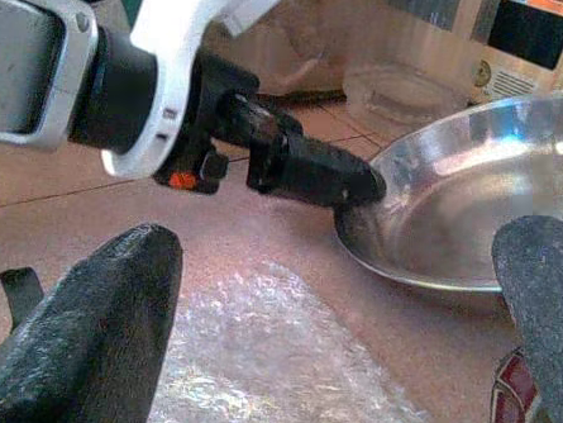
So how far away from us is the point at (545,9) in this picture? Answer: Approx. 30.9 centimeters
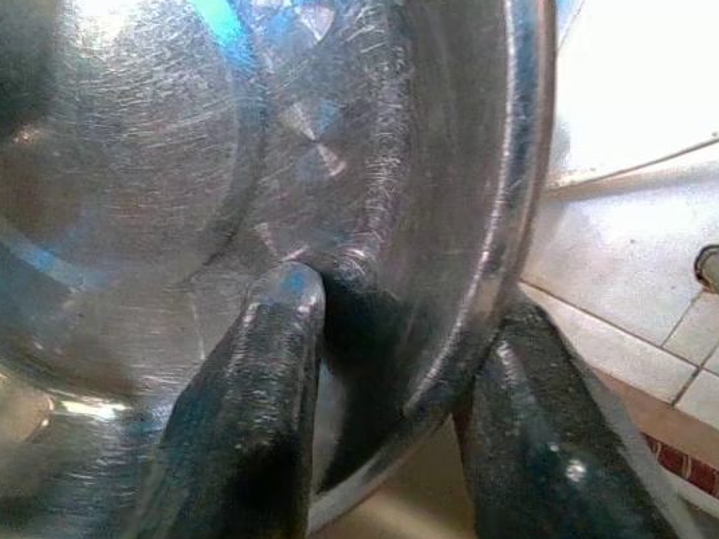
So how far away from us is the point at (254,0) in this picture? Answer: Approx. 10.3 centimeters
